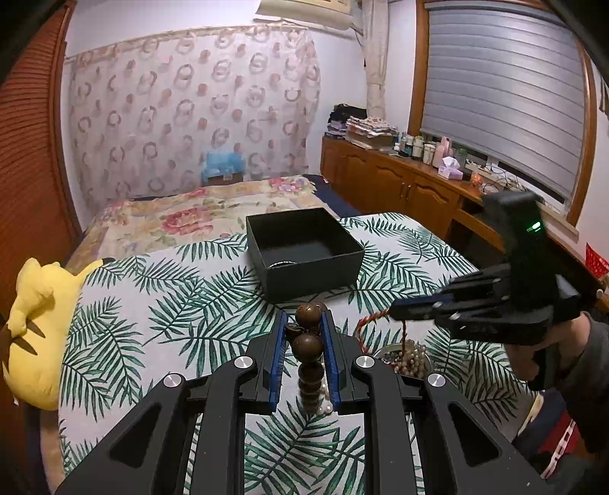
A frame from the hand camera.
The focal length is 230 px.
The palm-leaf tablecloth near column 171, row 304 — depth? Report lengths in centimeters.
26.1cm

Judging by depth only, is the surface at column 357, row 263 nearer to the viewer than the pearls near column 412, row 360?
no

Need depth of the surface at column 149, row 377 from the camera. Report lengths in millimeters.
179mm

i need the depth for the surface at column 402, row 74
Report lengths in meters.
1.460m

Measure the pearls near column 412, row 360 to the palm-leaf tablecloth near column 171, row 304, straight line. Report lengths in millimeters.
288mm

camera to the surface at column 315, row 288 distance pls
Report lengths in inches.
11.6in

